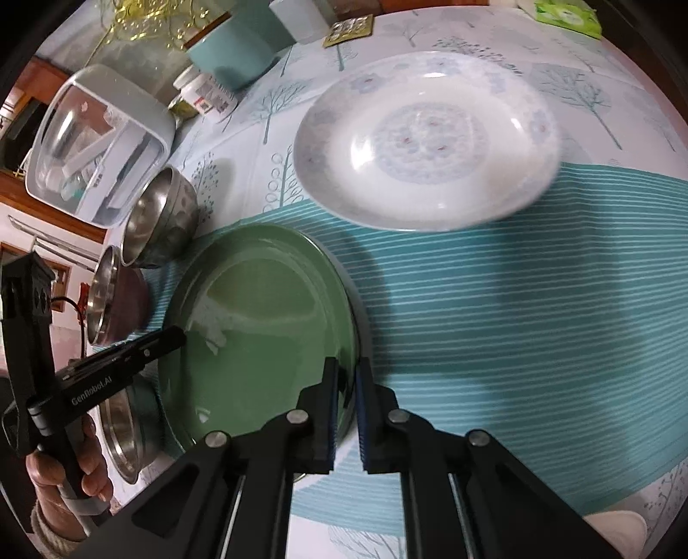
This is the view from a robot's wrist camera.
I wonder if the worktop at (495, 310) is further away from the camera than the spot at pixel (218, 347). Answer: no
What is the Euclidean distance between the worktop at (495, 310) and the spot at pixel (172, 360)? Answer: 0.229m
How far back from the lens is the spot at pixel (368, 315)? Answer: 0.147m
